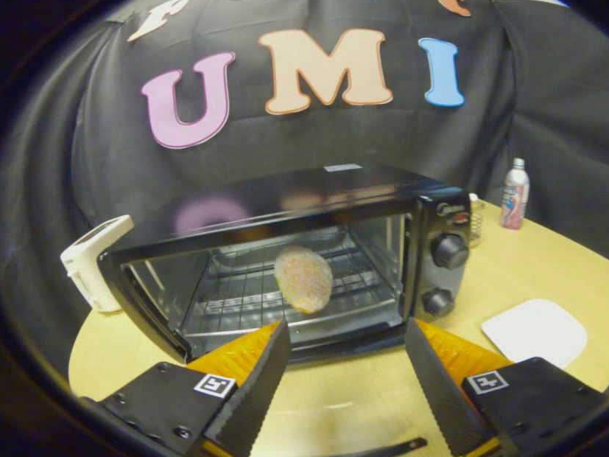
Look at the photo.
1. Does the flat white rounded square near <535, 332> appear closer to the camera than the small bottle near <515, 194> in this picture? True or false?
true
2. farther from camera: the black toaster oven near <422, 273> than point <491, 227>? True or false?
false
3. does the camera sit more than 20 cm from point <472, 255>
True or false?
true
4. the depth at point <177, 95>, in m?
Looks like 0.493 m.
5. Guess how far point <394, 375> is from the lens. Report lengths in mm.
About 198 mm from the camera.
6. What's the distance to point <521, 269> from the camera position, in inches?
Somewhere near 11.3 in.
